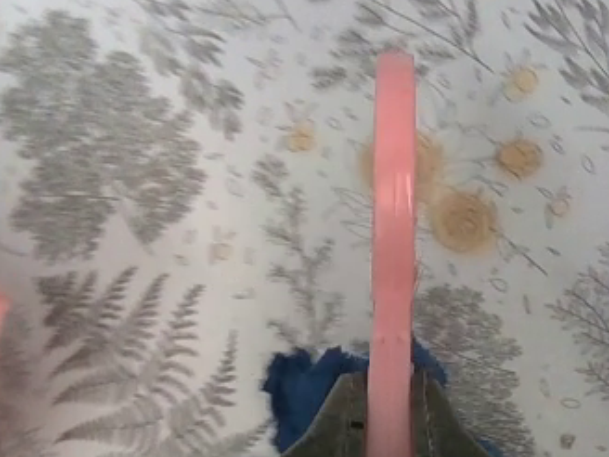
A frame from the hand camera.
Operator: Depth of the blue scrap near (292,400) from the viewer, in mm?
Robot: Depth: 326 millimeters.
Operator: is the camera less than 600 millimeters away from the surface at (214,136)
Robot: Yep.
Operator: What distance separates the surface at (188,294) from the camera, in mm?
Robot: Somewhere near 358 millimeters.
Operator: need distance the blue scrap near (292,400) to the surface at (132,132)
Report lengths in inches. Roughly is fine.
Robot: About 6 inches, straight-line.
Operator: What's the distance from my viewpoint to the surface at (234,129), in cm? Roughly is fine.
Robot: Somewhere near 38 centimeters.
